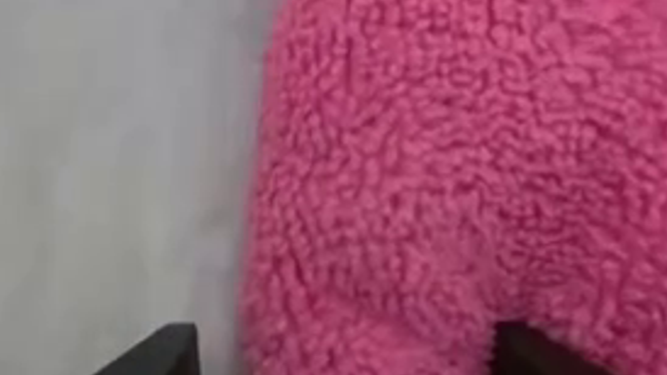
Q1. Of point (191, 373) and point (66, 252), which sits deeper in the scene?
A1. point (66, 252)

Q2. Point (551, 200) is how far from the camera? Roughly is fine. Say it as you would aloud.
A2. ten centimetres

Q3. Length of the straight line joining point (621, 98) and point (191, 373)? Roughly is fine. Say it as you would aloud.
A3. six centimetres

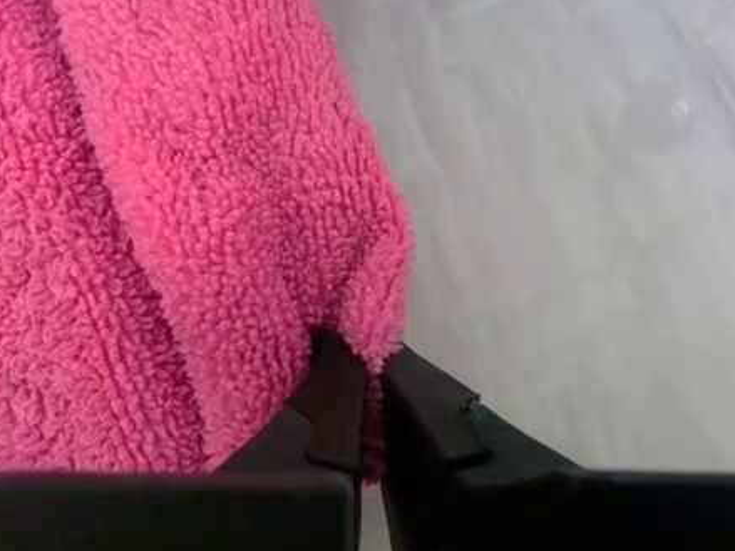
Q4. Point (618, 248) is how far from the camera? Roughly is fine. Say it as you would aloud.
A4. twelve centimetres

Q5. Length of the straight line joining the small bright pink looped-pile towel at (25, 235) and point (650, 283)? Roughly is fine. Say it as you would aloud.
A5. fourteen centimetres

